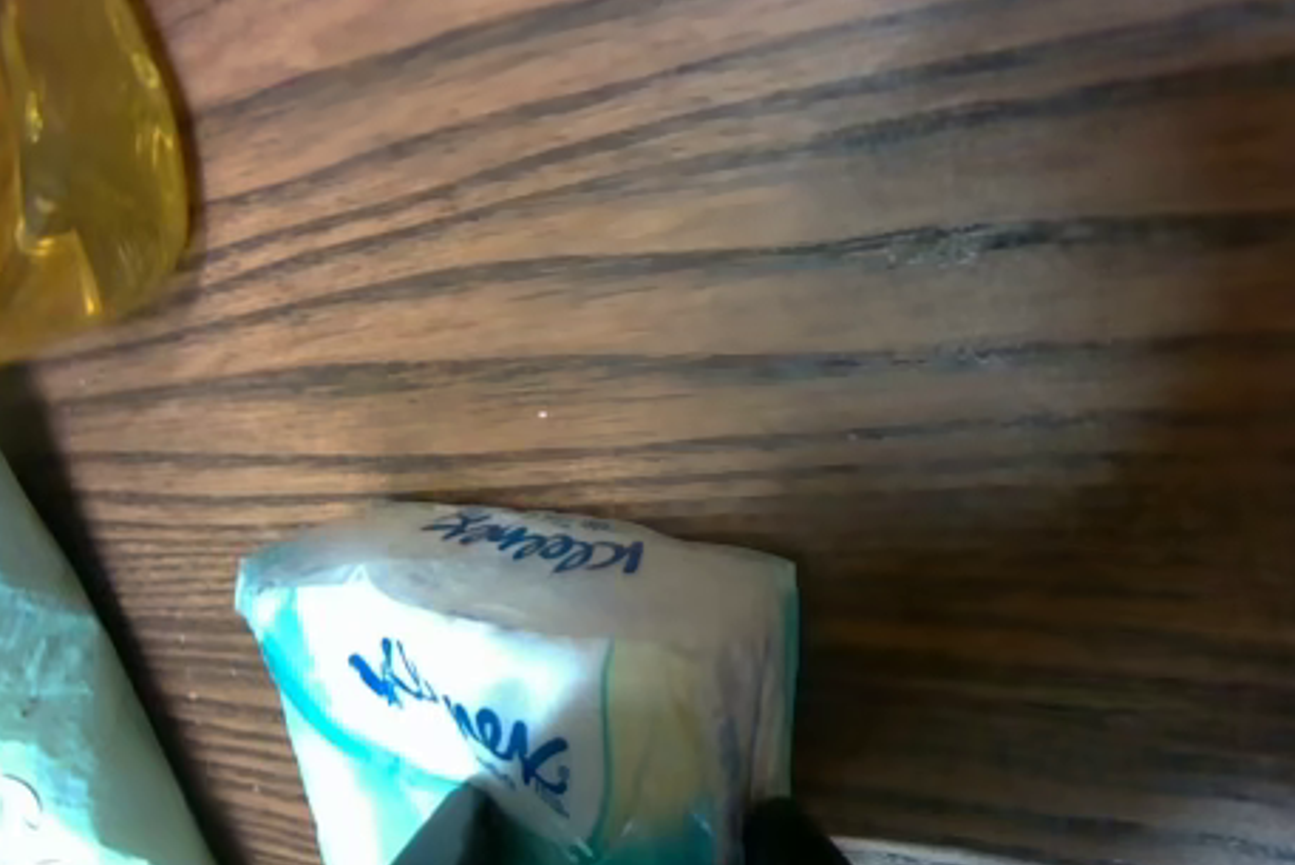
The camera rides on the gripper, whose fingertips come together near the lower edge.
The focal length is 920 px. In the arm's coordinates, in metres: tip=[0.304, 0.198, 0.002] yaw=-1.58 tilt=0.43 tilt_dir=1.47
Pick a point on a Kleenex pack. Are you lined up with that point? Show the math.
Kleenex pack: at (536, 653)
Spot straight below the gripper: (649, 840)
Offset right in the picture ≈ -0.008 m
Offset up in the picture ≈ 0.024 m
Picture right, in the arm's axes = (cos(yaw), sin(yaw)) = (cos(-1.58), sin(-1.58)) = (-0.009, -1.000)
Picture up, in the arm's axes = (-sin(yaw), cos(yaw)) = (1.000, -0.009)
Move = offset right × picture right + offset up × picture up = -0.008 × (-0.009, -1.000) + 0.024 × (1.000, -0.009) = (0.024, 0.008) m
Goal = tip + move = (0.304, 0.198) + (0.024, 0.008) = (0.328, 0.206) m
Distance to move = √(0.024² + 0.008²) = 0.025 m
Lined up (within 0.02 m)? 0.025 ≥ 0.02, so no
